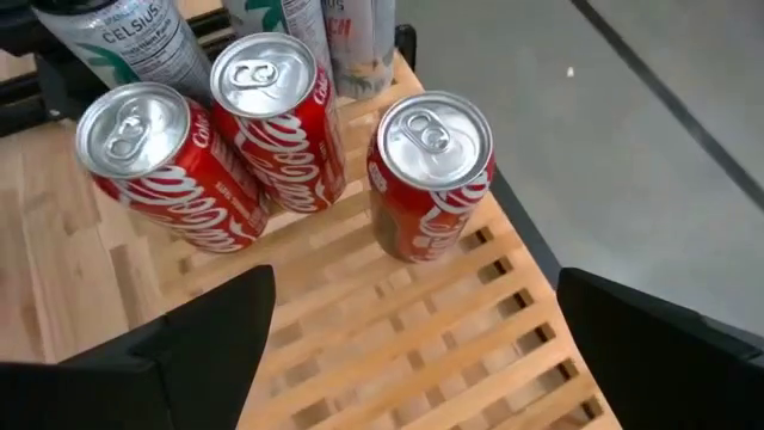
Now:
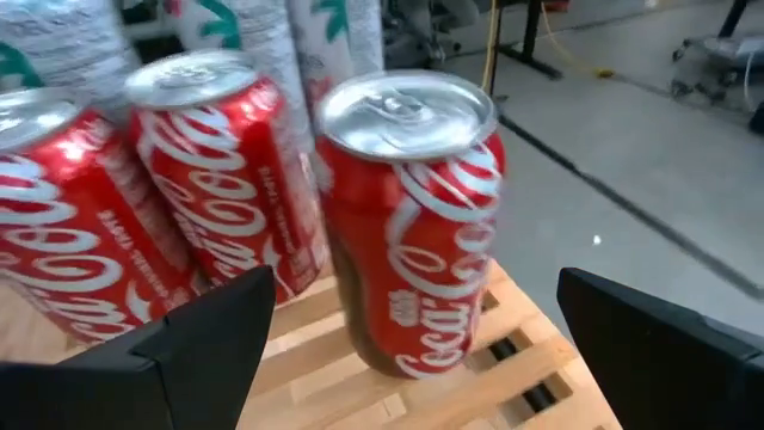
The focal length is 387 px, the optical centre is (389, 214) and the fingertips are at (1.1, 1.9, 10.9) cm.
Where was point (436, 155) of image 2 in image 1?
[454, 185]
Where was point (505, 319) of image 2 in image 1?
[478, 220]
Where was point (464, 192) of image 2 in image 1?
[468, 200]
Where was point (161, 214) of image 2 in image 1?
[241, 167]
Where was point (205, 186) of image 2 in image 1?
[283, 161]
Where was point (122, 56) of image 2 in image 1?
[180, 31]
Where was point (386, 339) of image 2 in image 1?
[404, 249]
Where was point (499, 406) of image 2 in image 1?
[475, 271]
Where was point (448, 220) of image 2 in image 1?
[456, 213]
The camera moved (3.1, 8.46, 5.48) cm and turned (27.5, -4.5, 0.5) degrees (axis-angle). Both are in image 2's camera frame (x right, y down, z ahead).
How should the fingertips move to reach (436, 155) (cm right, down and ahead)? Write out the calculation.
Match in image 1: (454, 185)
Lens distortion: small
Without the rotation = (454, 185) rotated by (-27.5, 4.5, -0.5) degrees = (494, 381)
Disparity in y = 381 - 155 = 226 px
Pixels from centre = 381 - 214 = 167 px
Depth = (focal length * move down - pixels from centre * move ahead) / disparity = (387 * 8.46 - 167 * 5.48) / 226 = (3274.02 - 915.16) / 226 = 2358.86 / 226 = 10.4 cm
Right of the camera = (x - centre x) * depth / focal length = (436 - 389) * 10.4 / 387 = 1.3 cm
Down from the camera = (y - centre y) * depth / focal length = (155 - 214) * 10.4 / 387 = -1.6 cm
From the fingertips = (right, down, depth) - fingertips = (1.3, -1.6, 10.4) - (1.1, 1.9, 10.9) = (0.2, -3.5, -0.5) cm
Would closing now pinch that exact spot? no
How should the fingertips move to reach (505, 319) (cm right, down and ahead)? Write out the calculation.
Match in image 1: (478, 220)
Lens distortion: small
Without the rotation = (478, 220) rotated by (-27.5, 4.5, -0.5) degrees = (527, 425)
Disparity in y = 425 - 319 = 106 px
Pixels from centre = 425 - 214 = 211 px
Depth = (focal length * move down - pixels from centre * move ahead) / disparity = (387 * 8.46 - 211 * 5.48) / 106 = (3274.02 - 1156.28) / 106 = 2117.74 / 106 = 20.0 cm
Right of the camera = (x - centre x) * depth / focal length = (505 - 389) * 20.0 / 387 = 6.0 cm
Down from the camera = (y - centre y) * depth / focal length = (319 - 214) * 20.0 / 387 = 5.4 cm
From the fingertips = (right, down, depth) - fingertips = (6.0, 5.4, 20.0) - (1.1, 1.9, 10.9) = (4.9, 3.5, 9.1) cm
Would closing now pinch that exact spot? no
